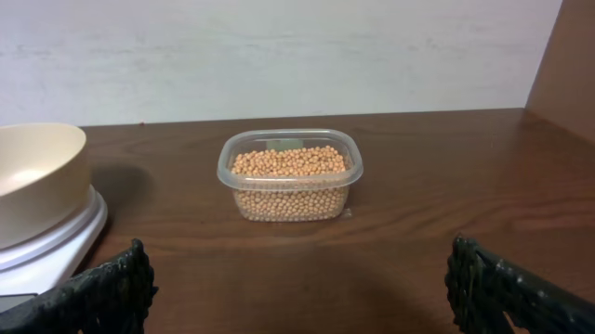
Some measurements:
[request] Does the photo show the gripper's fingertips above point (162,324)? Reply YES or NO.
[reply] YES
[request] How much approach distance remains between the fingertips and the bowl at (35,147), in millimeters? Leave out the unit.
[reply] 250
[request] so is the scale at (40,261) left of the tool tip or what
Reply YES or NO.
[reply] YES
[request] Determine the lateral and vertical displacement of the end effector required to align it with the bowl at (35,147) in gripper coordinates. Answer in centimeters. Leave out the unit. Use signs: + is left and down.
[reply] +30.2, +5.3
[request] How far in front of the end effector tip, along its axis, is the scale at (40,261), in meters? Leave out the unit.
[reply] 0.142
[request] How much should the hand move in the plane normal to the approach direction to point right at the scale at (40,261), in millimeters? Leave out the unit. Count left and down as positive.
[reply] +237, +125
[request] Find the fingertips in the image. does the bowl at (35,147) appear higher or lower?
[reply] higher
